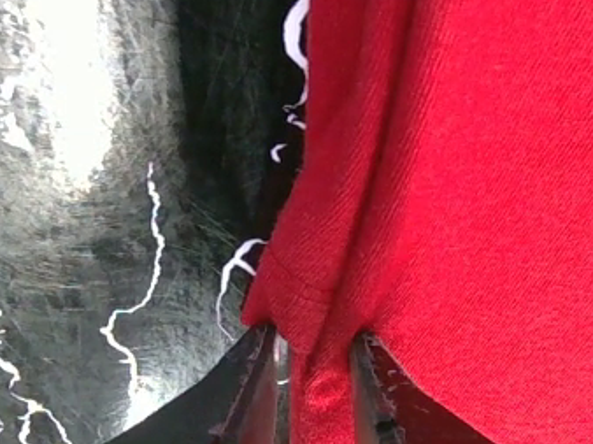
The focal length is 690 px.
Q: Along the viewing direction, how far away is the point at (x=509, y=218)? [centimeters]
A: 12.5 cm.
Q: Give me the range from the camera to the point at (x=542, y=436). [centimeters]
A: 15.8 cm.
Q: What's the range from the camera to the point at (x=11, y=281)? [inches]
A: 5.4 in.
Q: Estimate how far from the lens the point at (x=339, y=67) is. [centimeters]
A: 11.3 cm.
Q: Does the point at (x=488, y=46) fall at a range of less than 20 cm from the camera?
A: Yes.
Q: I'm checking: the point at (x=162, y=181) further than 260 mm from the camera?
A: No.
